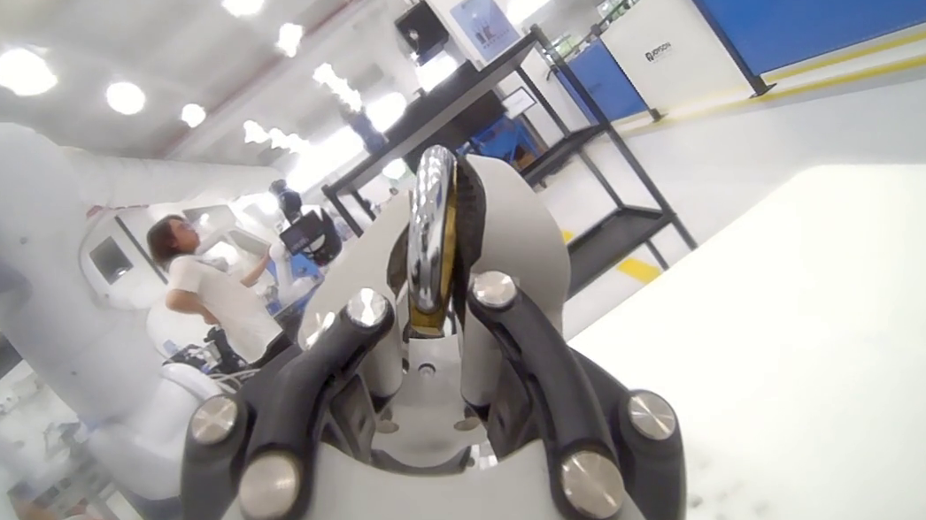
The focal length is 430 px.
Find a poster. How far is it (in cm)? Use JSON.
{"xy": [487, 18], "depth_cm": 279.4}
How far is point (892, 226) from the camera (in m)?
0.393
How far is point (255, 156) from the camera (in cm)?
585.9
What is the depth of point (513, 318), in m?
0.082
